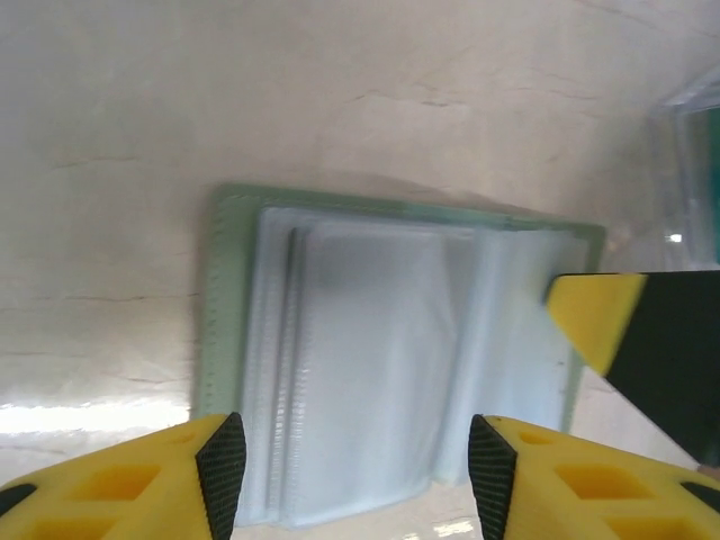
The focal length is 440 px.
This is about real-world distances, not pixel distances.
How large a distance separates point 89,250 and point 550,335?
0.17m

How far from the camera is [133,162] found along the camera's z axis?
0.344 feet

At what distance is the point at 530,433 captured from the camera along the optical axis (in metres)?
0.08

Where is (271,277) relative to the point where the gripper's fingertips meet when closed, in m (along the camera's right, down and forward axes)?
(-0.024, -0.034, 0.031)

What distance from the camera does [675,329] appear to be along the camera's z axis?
0.13 m

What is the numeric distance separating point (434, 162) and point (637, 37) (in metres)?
0.10

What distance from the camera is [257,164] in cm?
11.8

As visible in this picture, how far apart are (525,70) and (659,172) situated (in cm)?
9.2

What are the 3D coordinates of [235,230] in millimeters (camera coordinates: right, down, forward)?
(-32, -11, 119)

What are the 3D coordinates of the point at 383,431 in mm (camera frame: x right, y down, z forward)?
(10, 53, 145)

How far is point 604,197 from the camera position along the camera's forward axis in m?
0.18

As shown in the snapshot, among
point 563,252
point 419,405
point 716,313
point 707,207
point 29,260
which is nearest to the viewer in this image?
point 29,260

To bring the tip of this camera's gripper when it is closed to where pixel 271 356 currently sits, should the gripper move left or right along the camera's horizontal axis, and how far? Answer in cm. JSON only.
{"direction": "left", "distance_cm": 2.4}

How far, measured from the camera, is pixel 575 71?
15.8 centimetres

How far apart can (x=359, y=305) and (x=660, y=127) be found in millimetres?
157

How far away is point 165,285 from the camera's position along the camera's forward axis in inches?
4.52

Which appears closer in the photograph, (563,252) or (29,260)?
(29,260)

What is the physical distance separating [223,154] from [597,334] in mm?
126

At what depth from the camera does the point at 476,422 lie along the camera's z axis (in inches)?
3.47

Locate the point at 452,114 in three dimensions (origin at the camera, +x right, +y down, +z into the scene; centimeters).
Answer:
(3.2, -5.0, 14.0)

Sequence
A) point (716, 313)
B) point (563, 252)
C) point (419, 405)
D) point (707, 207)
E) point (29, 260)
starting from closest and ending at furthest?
point (29, 260) < point (716, 313) < point (419, 405) < point (563, 252) < point (707, 207)

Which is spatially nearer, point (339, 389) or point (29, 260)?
point (29, 260)

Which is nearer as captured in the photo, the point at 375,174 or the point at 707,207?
the point at 375,174

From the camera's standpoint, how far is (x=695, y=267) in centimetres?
22.2

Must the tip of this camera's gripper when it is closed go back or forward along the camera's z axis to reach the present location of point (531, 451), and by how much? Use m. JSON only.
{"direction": "back", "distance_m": 0.021}

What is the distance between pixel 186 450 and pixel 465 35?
13.5cm

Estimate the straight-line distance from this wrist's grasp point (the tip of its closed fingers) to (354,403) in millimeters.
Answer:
45
